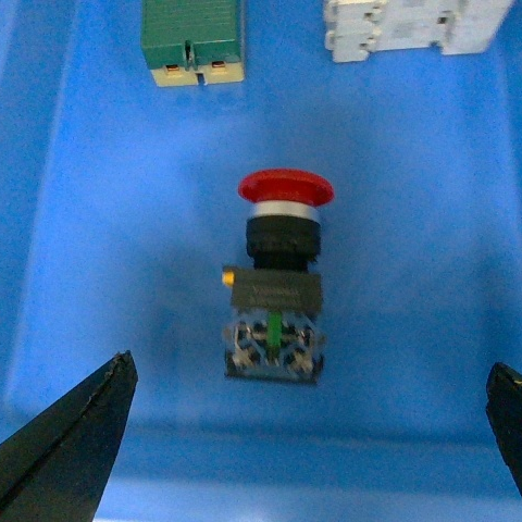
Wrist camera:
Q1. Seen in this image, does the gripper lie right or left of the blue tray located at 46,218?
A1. Right.

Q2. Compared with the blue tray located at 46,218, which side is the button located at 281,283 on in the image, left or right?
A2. Right.

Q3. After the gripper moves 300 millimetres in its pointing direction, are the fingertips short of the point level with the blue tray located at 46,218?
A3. No.

